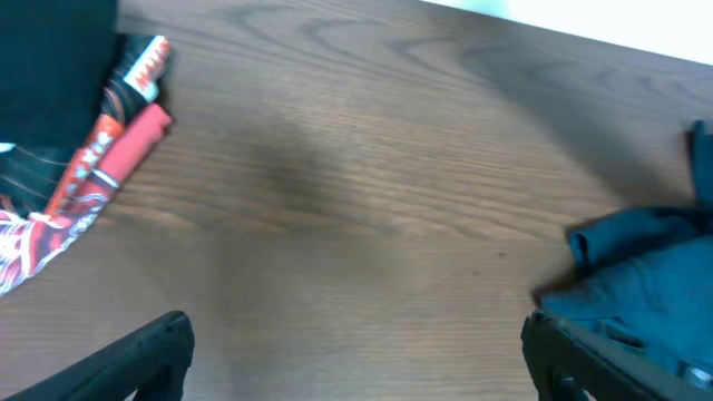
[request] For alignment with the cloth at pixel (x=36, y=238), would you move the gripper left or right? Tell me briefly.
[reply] left
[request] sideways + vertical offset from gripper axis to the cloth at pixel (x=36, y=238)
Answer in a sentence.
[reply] Move 22.3 cm to the left and 6.0 cm down.
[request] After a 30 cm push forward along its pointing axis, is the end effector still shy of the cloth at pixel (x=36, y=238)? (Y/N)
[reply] N
